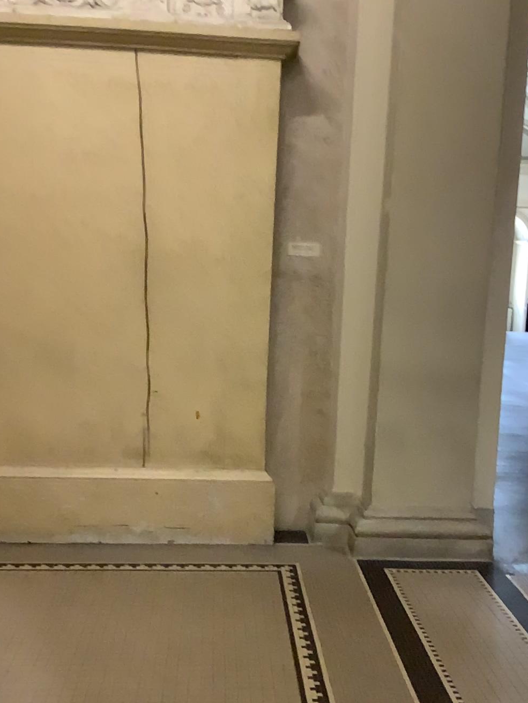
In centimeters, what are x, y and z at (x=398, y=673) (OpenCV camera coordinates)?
(51, 122, 323)

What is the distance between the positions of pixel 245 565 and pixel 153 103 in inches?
93.7

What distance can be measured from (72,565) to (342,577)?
4.37 feet

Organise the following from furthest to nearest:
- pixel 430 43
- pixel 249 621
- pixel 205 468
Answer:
1. pixel 205 468
2. pixel 430 43
3. pixel 249 621

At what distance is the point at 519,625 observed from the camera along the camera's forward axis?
3695 millimetres

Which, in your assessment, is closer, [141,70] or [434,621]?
[434,621]

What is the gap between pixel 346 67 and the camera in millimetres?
4529

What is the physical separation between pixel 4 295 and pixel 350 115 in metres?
2.03

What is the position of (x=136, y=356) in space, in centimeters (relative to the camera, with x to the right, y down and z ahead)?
(-66, 3, 449)

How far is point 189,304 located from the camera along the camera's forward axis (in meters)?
4.46

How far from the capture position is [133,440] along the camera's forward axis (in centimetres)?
454

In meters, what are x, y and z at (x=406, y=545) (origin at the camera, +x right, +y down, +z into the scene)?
(0.75, 1.02, 4.48)

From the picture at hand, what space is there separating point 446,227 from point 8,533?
9.05 ft

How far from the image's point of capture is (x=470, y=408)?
14.8 feet

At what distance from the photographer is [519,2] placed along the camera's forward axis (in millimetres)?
4236

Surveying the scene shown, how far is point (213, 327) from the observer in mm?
4485

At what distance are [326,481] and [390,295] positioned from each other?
1124 mm

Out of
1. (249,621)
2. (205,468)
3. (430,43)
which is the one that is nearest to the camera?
(249,621)

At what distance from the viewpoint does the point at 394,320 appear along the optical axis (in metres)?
4.42

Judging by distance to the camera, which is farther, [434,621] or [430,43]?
[430,43]

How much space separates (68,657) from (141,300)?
6.08 feet

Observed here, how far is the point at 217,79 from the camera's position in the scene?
434 cm
